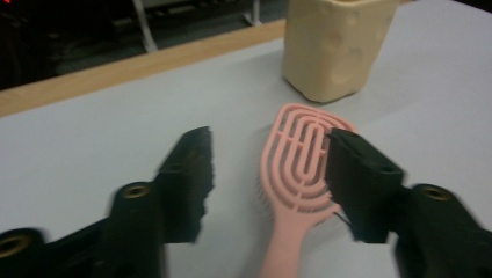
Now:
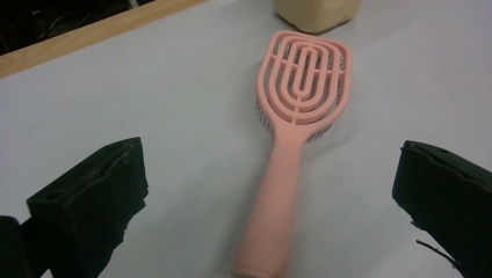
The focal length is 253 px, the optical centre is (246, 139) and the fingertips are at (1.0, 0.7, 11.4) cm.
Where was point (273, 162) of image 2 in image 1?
[272, 252]
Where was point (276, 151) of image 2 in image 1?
[276, 239]
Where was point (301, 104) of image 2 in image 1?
[304, 189]
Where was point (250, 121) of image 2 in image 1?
[249, 195]
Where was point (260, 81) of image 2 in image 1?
[264, 159]
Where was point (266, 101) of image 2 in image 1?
[268, 181]
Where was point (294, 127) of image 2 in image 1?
[295, 215]
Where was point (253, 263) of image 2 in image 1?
out of view
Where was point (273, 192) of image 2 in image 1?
out of view
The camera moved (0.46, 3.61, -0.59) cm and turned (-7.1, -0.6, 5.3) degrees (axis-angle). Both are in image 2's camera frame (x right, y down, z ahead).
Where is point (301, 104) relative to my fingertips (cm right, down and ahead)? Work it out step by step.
In image 1: (304, 189)
Lens distortion: small
Corrected for the turn = (304, 189) rotated by (7.1, 0.6, -5.3) degrees = (309, 152)
Parallax in y = 152 - 104 = 48 px
Pixels from centre = 152 - 139 = 13 px
Depth = (focal length * move down - pixels from centre * move ahead) / parallax = (253 * 3.61 - 13 * (-0.59)) / 48 = (913.33 - (-7.67)) / 48 = 921 / 48 = 19.2 cm
Right of the camera = (x - centre x) * depth / focal length = (301 - 246) * 19.2 / 253 = 4.2 cm
Down from the camera = (y - centre y) * depth / focal length = (104 - 139) * 19.2 / 253 = -2.7 cm
From the fingertips = (right, down, depth) - fingertips = (4.2, -2.7, 19.2) - (1.0, 0.7, 11.4) = (3.2, -3.4, 7.8) cm
Between the fingers? no
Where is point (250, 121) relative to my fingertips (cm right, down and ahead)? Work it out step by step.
In image 1: (249, 195)
Lens distortion: small
Corrected for the turn = (249, 195) rotated by (7.1, 0.6, -5.3) degrees = (255, 162)
Parallax in y = 162 - 121 = 41 px
Pixels from centre = 162 - 139 = 23 px
Depth = (focal length * move down - pixels from centre * move ahead) / parallax = (253 * 3.61 - 23 * (-0.59)) / 41 = (913.33 - (-13.57)) / 41 = 926.9 / 41 = 22.6 cm
Right of the camera = (x - centre x) * depth / focal length = (250 - 246) * 22.6 / 253 = 0.4 cm
Down from the camera = (y - centre y) * depth / focal length = (121 - 139) * 22.6 / 253 = -1.6 cm
From the fingertips = (right, down, depth) - fingertips = (0.4, -1.6, 22.6) - (1.0, 0.7, 11.4) = (-0.6, -2.3, 11.2) cm
Between the fingers? no
